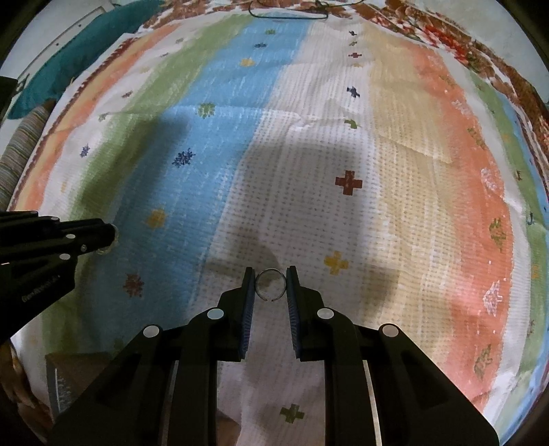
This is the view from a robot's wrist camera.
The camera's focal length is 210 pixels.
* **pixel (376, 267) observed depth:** 12.8 cm.
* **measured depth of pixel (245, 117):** 17.6 cm.
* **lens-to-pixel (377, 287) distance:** 12.4 cm.
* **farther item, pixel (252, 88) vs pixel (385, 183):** Pixel (252, 88).
